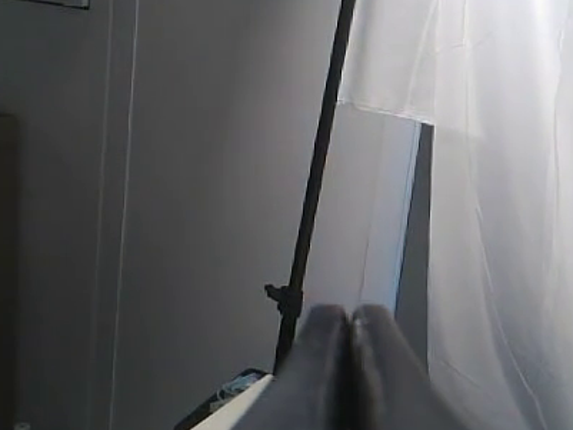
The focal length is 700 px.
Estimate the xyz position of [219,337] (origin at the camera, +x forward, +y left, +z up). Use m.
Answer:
(1.406, 0.129, -0.237)

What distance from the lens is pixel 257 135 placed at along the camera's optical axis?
1264 mm

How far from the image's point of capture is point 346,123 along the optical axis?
1171 millimetres

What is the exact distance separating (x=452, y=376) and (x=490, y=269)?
20.1 cm

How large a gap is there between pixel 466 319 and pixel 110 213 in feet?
2.644

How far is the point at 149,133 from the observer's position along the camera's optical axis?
1415 millimetres

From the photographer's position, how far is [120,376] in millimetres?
1594

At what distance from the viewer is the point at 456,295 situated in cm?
102.2

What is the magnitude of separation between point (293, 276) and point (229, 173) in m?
0.409

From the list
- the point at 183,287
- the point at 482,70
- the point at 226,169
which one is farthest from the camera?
the point at 183,287

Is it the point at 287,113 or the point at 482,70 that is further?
the point at 287,113

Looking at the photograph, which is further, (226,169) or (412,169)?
(226,169)

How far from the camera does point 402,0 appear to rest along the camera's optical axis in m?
0.924

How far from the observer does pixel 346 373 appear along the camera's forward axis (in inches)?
3.89

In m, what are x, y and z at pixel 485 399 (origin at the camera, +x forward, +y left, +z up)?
(1.049, -0.295, -0.273)

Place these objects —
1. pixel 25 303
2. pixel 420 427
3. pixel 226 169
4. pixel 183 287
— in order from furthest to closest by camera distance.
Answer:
pixel 25 303, pixel 183 287, pixel 226 169, pixel 420 427

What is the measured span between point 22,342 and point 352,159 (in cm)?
99.5

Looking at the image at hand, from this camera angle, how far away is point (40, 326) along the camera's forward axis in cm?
169.3

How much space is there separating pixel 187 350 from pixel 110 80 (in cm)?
56.3

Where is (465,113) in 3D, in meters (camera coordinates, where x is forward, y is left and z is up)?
(0.924, -0.240, 0.136)

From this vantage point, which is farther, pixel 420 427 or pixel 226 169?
pixel 226 169

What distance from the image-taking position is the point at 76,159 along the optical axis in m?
1.527

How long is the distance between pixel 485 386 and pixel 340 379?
3.327ft
